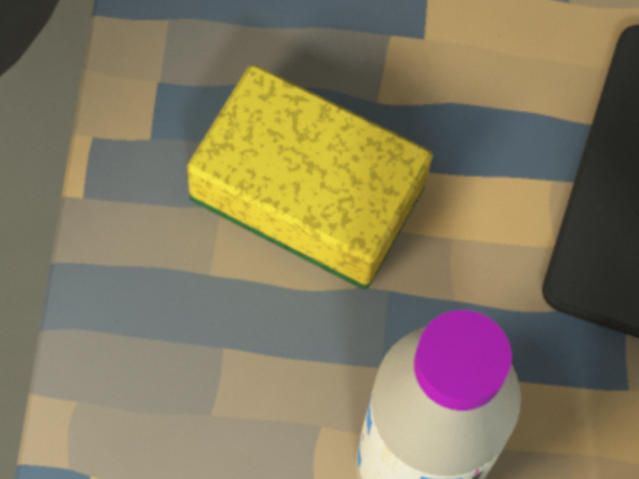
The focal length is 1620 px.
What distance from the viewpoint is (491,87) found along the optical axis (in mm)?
728

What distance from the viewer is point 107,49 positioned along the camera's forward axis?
728 mm

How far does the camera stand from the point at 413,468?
1.871 feet

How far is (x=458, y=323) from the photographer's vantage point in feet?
1.72

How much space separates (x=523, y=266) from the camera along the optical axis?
69.8cm

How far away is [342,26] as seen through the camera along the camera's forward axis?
2.417 ft

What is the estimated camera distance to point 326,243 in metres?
0.66

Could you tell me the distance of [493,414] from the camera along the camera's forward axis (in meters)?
0.54

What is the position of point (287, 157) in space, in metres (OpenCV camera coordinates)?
(-0.013, -0.034, 0.673)

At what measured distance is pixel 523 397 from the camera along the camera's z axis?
67.8 centimetres

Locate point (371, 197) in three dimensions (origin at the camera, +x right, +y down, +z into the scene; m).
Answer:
(0.021, -0.017, 0.668)
